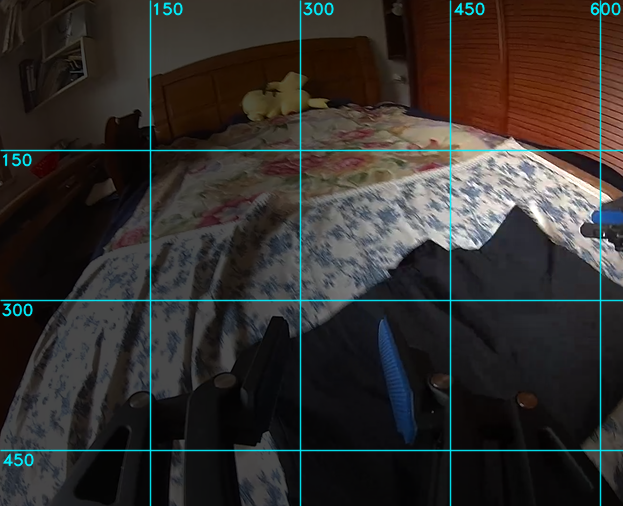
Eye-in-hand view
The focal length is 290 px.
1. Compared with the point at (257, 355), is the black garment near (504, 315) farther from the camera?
yes
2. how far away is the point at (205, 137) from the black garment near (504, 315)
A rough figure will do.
approximately 158 centimetres
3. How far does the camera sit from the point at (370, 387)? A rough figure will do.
approximately 27 centimetres
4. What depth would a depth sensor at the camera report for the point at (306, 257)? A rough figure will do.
approximately 51 centimetres
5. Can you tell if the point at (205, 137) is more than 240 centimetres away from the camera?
no
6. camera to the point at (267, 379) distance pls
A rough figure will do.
approximately 8 centimetres
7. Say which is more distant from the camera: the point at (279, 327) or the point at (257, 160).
the point at (257, 160)
